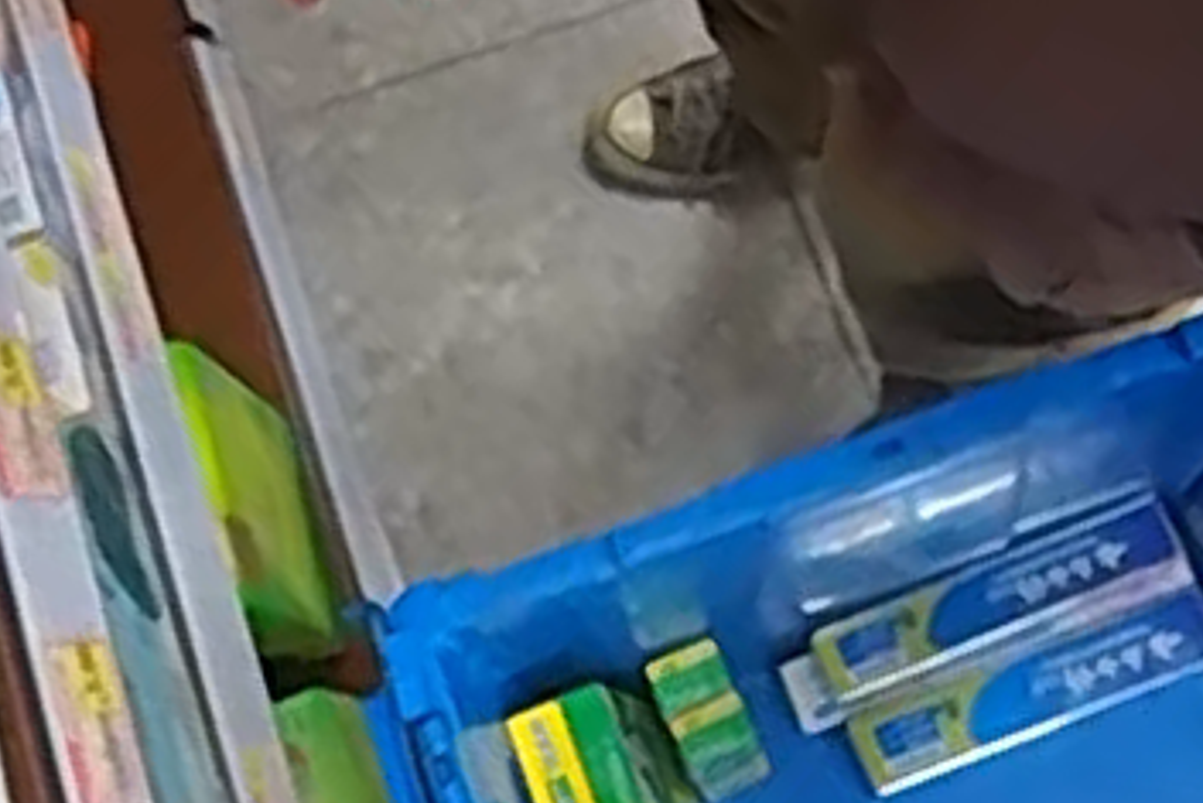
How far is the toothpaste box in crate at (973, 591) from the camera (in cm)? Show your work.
Endpoints: (821, 676), (1172, 523)
Physical span: about 18.9 cm
Apparent span = sqrt((1172 - 821)^2 + (676 - 523)^2) = 383 px
Focal length: about 1970 px
Distance = focal length * physical span / apparent span = 1970 * 18.9 / 383 = 97.2 cm
